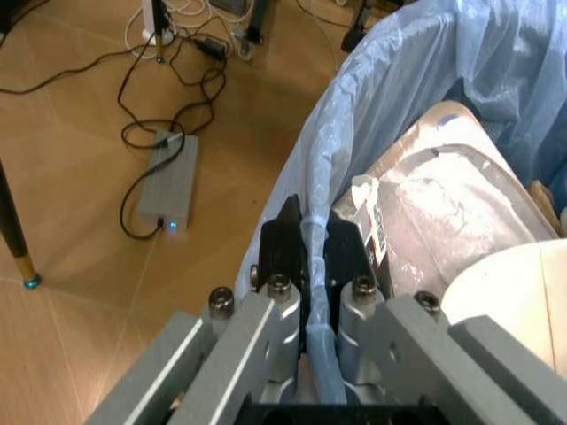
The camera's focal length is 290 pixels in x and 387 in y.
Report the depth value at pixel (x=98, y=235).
78.9 cm.
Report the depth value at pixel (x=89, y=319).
69.3 cm.
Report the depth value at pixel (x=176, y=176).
88.6 cm.
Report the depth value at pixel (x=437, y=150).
16.6 cm.
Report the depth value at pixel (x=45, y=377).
62.2 cm.
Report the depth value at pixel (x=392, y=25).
14.7 cm.
